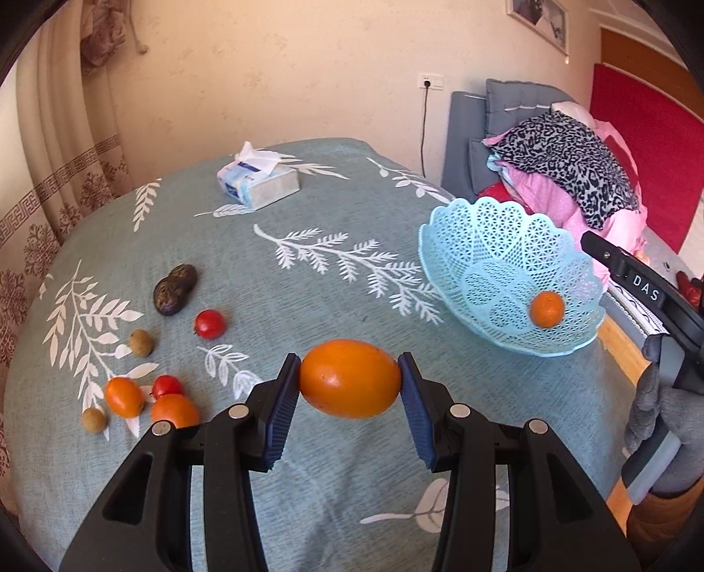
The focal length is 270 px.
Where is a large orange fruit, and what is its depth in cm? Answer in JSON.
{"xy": [351, 379], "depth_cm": 9.8}
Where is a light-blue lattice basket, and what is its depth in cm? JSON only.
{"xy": [480, 247], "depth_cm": 30.7}
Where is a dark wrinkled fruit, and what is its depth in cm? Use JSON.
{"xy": [174, 291], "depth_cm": 24.5}
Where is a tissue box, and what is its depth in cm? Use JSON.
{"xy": [260, 183], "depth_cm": 36.8}
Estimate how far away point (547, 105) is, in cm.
118.3
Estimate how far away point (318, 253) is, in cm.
31.9
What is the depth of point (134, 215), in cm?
39.4
